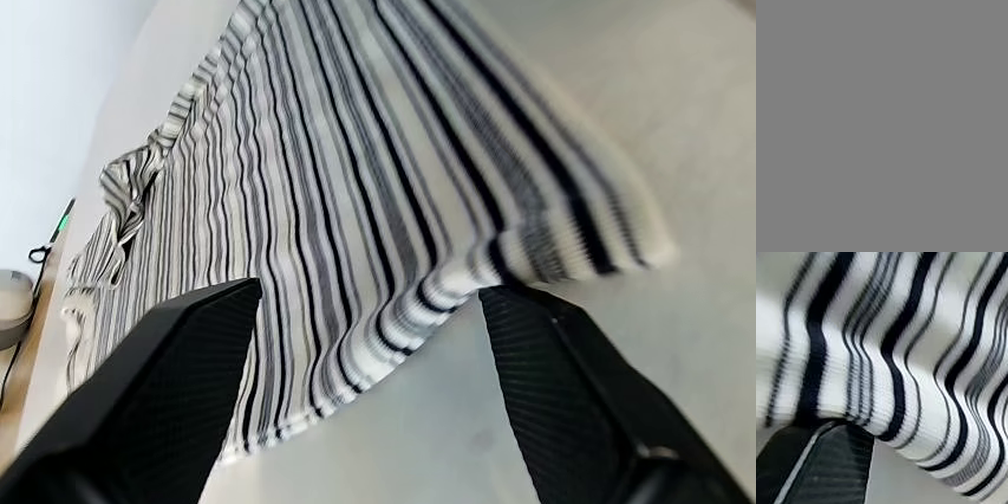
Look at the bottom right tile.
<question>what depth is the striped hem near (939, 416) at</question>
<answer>10.4 centimetres.</answer>
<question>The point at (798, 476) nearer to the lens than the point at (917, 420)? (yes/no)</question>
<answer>yes</answer>
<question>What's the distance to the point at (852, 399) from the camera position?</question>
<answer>The depth is 8.7 centimetres.</answer>
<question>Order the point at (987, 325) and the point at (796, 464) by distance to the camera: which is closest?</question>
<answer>The point at (796, 464) is closer to the camera.</answer>
